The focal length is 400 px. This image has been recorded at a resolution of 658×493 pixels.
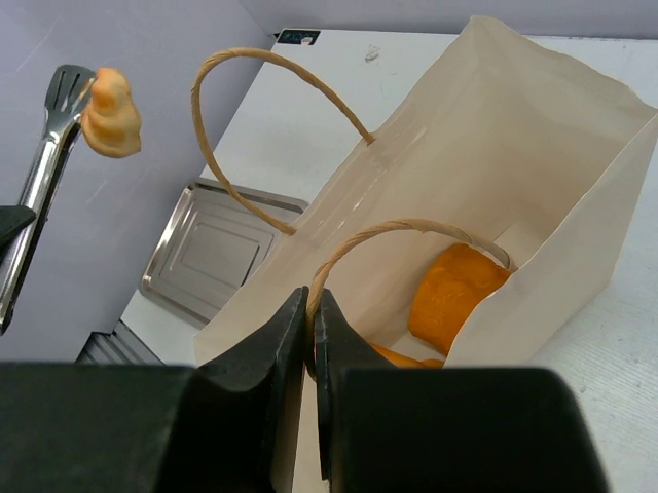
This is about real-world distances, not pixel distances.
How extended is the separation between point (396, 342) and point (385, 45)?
0.52 m

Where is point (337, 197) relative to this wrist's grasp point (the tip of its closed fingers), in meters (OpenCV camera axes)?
(0.012, -0.051, 0.104)

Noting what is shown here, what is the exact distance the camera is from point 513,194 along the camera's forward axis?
0.37 meters

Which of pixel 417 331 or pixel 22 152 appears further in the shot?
pixel 22 152

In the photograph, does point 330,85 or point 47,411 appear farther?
point 330,85

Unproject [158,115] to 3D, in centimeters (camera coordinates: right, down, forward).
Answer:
(-33.0, -26.5, 77.4)

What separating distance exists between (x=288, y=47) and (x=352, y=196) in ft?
2.28

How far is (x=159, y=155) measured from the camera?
0.80 m

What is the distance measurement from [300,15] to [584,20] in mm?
505

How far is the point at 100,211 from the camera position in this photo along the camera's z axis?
75.0 centimetres

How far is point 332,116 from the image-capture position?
70.1 cm

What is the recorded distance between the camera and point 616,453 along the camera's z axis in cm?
37.5

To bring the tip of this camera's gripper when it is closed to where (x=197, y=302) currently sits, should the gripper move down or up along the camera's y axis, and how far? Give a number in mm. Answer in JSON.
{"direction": "down", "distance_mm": 72}

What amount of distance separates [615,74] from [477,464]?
0.62 meters

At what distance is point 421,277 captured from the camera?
414mm

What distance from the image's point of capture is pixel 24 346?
0.73 m

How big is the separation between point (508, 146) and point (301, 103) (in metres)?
0.53

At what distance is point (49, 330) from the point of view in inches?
29.76

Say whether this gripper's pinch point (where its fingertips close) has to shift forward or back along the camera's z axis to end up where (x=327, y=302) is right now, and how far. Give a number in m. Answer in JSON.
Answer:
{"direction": "back", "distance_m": 0.024}

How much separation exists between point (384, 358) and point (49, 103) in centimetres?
45.1

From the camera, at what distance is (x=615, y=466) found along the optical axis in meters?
0.37

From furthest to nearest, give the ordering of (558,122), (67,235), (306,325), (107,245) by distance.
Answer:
(107,245) → (67,235) → (558,122) → (306,325)

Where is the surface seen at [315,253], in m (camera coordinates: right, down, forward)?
(-0.009, 0.000, 0.260)

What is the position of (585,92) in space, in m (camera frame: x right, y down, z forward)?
(0.143, -0.089, 0.223)

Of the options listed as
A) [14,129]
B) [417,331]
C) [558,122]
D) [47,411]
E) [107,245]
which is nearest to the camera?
[47,411]

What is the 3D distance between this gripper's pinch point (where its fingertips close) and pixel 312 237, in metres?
0.11

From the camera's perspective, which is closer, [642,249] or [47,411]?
[47,411]
